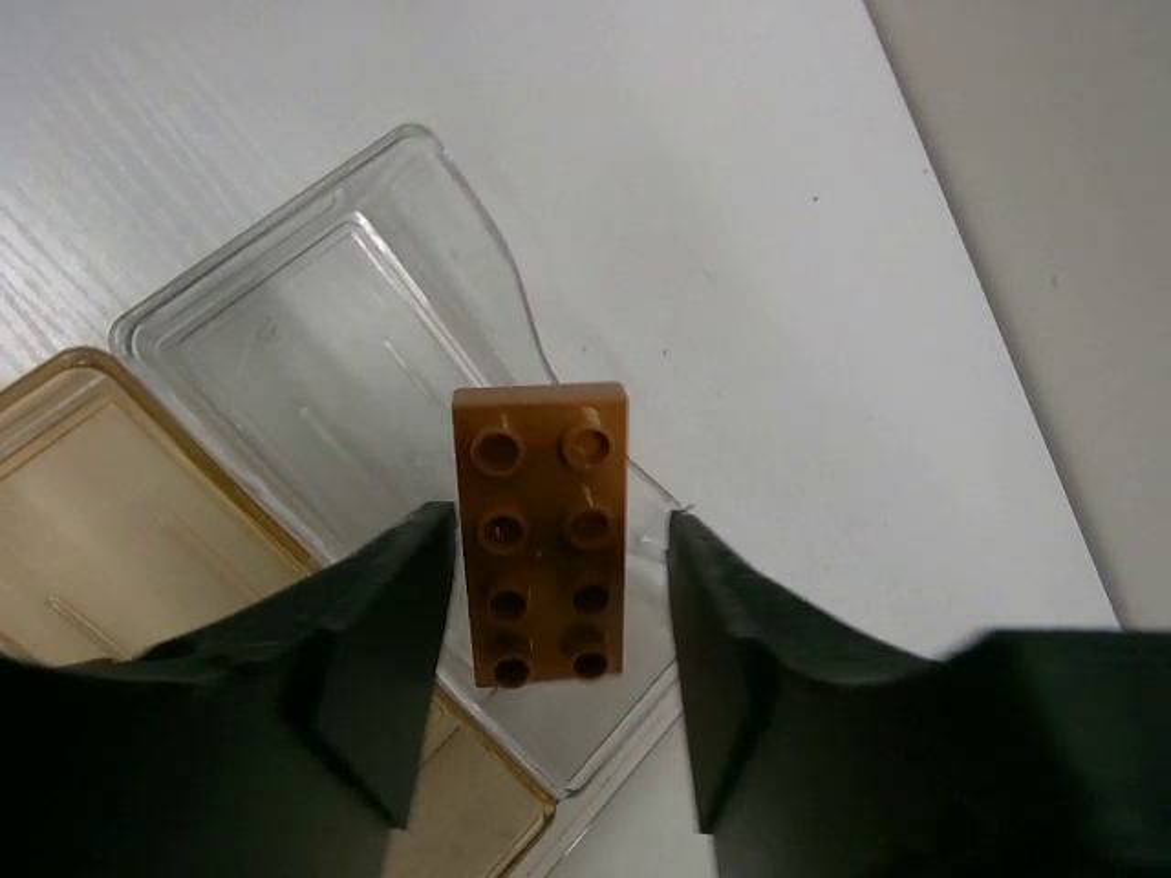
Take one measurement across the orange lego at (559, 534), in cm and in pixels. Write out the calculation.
True size ≈ 3.1 cm
Opposite edges: (463, 538), (624, 532)
Apparent size = √((624 - 463)² + (538 - 532)²) = 161 px
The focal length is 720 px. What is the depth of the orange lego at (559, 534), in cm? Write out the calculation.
Depth = focal length × true size / apparent size = 720 × 3.1 / 161 = 13.9 cm
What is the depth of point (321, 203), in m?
0.208
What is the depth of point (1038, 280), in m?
0.354
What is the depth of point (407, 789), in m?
0.112
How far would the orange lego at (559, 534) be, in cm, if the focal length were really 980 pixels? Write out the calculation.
Depth = focal length × true size / apparent size = 980 × 3.1 / 161 = 18.9 cm
